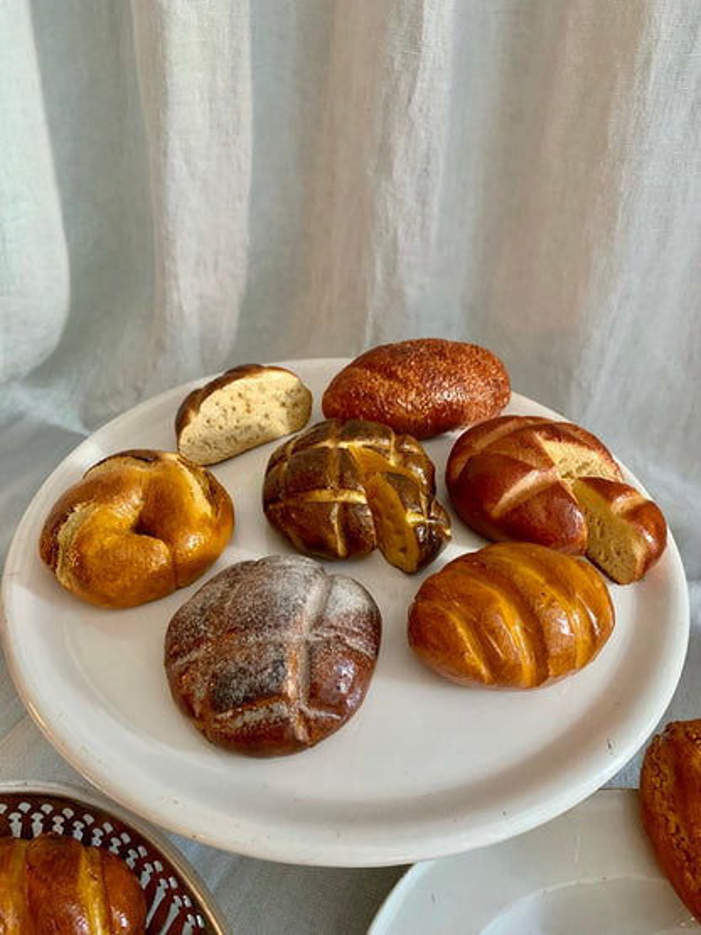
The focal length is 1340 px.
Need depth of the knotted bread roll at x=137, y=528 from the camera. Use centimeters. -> The depth is 62.7 cm.
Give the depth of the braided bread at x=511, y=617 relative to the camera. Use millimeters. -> Looks like 579 mm.
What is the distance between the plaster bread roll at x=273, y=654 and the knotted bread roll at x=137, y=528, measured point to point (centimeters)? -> approx 10.7 cm
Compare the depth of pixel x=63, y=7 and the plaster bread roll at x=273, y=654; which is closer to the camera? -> Closer: the plaster bread roll at x=273, y=654
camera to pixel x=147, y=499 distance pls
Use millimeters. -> Around 630 mm.
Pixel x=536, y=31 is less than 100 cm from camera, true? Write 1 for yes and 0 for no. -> 1
